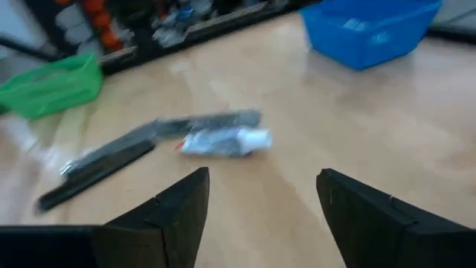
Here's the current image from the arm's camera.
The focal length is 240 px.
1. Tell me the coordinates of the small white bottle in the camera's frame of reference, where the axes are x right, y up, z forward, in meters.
(-0.003, -0.005, 0.228)
